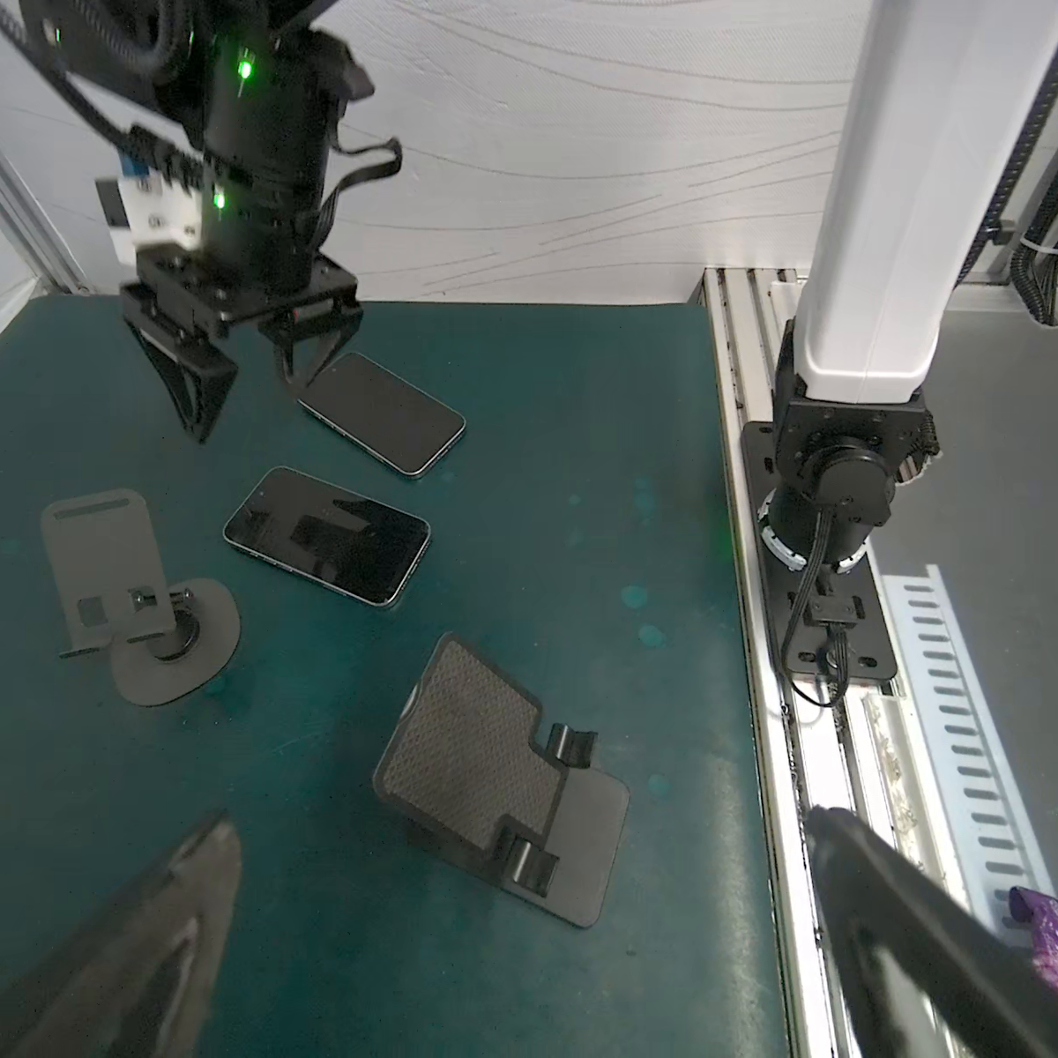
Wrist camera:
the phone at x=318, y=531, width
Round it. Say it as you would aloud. Seven centimetres.
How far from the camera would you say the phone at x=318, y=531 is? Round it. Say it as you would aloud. Forty-four centimetres.
